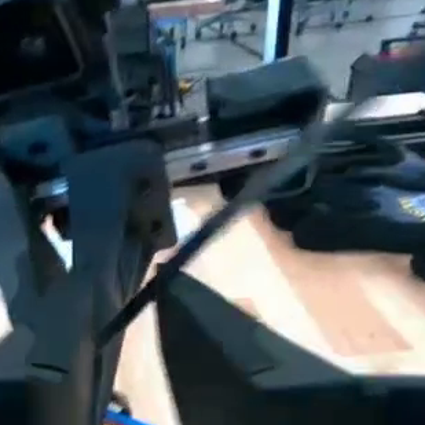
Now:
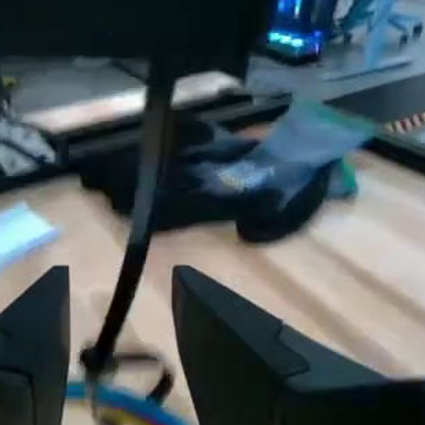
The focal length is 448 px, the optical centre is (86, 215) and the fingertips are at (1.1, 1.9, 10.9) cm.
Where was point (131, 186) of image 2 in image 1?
[294, 200]
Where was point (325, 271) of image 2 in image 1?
out of view
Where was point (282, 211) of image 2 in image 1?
out of view
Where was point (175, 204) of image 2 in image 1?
[338, 224]
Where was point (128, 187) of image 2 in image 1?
[291, 201]
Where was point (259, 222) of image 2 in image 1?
out of view
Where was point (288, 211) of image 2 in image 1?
out of view
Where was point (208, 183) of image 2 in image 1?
[385, 208]
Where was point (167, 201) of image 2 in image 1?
[328, 219]
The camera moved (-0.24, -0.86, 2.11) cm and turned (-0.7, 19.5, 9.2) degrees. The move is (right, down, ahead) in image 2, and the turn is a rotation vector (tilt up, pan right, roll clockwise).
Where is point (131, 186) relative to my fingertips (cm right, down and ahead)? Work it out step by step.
In image 1: (294, 200)
Lens distortion: small
Without the rotation = (294, 200) rotated by (0.7, -19.5, -9.2) degrees = (124, 177)
Shift in y = 177 - 186 = -9 px, too small to triangulate
Estimated depth ≈ 36.8 cm
Right of the camera = (x - centre x) · depth / focal length = (131 - 86) · 36.8 / 448 = 3.7 cm
Down from the camera = (y - centre y) · depth / focal length = (186 - 215) · 36.8 / 448 = -2.4 cm
From the fingertips = (right, down, depth) - fingertips = (3.7, -2.4, 36.8) - (1.1, 1.9, 10.9) = (2.6, -4.3, 25.9) cm
If I closed now, would that point be between the fingertips? no
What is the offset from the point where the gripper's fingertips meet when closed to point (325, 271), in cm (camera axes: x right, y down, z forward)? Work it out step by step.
In image 1: out of view, so can't triangulate
Estimated depth ≈ 29.5 cm
Right of the camera = (x - centre x) · depth / focal length = (325 - 86) · 29.5 / 448 = 15.7 cm
Down from the camera = (y - centre y) · depth / focal length = (271 - 215) · 29.5 / 448 = 3.7 cm
From the fingertips = (right, down, depth) - fingertips = (15.7, 3.7, 29.5) - (1.1, 1.9, 10.9) = (14.6, 1.8, 18.6) cm
If I closed now, would that point be between the fingertips? no
